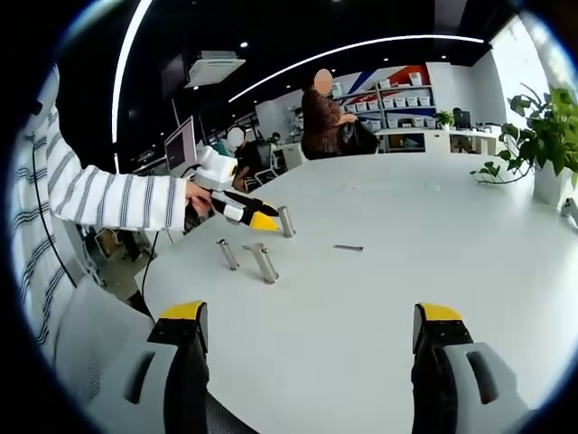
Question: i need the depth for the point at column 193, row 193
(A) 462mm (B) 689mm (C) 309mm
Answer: (C) 309mm

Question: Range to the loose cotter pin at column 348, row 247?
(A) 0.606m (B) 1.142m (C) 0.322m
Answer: (C) 0.322m

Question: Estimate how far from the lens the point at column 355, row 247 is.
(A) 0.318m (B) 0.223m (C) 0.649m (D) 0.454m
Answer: (A) 0.318m

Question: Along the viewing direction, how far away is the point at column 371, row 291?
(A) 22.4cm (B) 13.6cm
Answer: (A) 22.4cm

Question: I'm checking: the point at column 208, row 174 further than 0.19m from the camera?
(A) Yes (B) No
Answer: (A) Yes

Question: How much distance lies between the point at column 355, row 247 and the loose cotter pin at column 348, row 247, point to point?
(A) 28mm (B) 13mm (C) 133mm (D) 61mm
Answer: (B) 13mm

